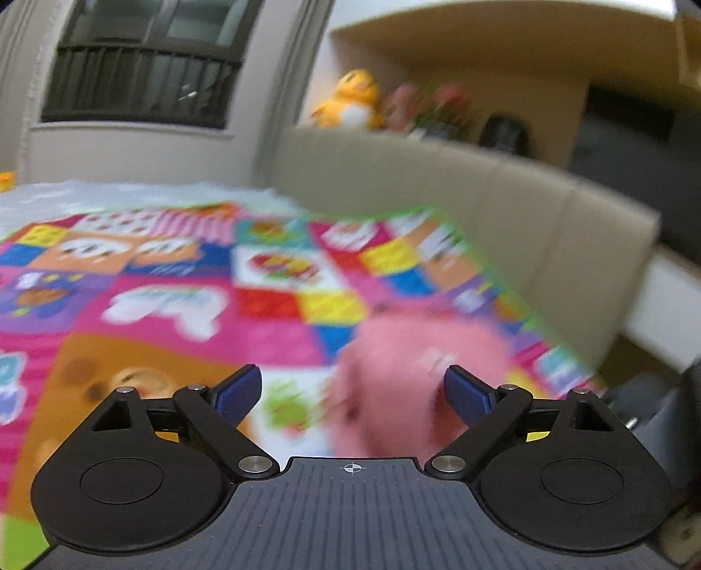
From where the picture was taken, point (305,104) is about 55.2in away.
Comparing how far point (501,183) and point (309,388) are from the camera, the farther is point (501,183).
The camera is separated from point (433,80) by 55.8in.
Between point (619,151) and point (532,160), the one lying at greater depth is point (532,160).
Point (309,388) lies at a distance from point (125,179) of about 83.8in.
